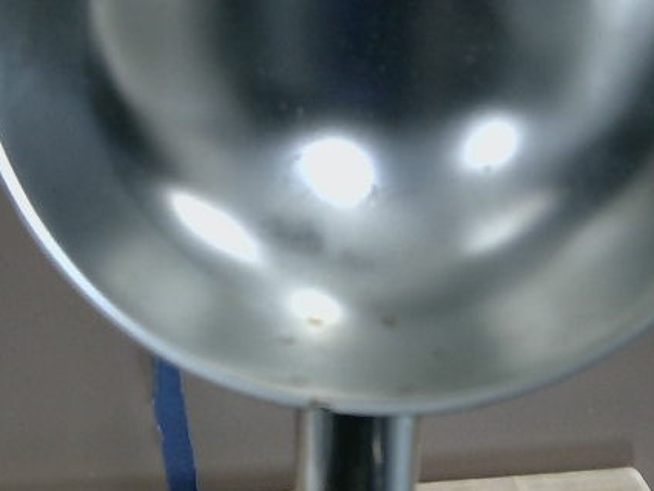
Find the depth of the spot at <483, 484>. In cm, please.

23.6

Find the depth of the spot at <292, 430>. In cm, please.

22.5

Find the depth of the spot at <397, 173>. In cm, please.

12.8

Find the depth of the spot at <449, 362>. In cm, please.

10.3

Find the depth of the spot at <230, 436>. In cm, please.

22.5

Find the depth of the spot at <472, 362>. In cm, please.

10.3

